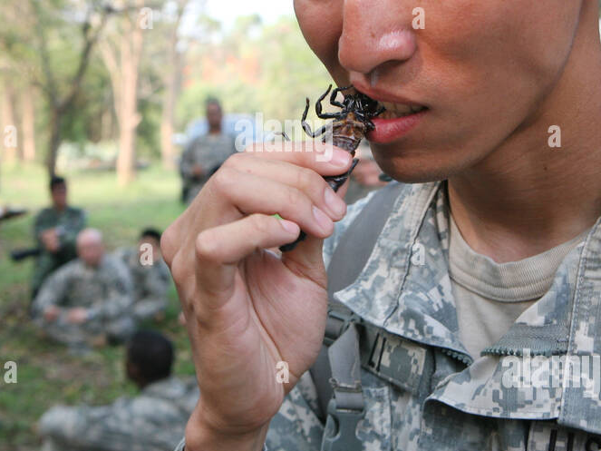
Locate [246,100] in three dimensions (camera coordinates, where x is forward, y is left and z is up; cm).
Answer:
(4335, 280, 645)

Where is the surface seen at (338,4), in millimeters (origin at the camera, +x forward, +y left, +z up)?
(1460, -66, 384)

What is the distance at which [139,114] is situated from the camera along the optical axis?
33067mm

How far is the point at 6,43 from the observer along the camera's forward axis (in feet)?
65.7

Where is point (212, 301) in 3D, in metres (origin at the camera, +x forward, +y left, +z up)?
(1.41, 0.15, -0.13)

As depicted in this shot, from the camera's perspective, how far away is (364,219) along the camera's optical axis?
200 centimetres

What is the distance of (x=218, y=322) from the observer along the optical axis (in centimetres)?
143

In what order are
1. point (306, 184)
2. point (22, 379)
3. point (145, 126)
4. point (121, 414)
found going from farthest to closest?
point (145, 126) → point (22, 379) → point (121, 414) → point (306, 184)

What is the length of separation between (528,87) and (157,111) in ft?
119

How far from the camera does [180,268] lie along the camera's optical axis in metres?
1.47

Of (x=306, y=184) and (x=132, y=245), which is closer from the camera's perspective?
(x=306, y=184)

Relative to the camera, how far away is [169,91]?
117ft

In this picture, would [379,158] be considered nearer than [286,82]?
Yes

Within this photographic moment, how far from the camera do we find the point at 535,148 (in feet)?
5.31

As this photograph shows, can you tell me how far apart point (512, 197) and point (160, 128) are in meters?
36.7

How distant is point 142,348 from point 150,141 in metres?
32.4

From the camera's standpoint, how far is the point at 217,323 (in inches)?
56.2

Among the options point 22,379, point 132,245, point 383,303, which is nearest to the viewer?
point 383,303

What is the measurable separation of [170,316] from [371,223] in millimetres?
8451

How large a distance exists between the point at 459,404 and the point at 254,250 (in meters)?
0.50

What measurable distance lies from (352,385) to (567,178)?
583 mm

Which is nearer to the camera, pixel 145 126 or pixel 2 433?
pixel 2 433

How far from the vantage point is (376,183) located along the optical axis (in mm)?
6286
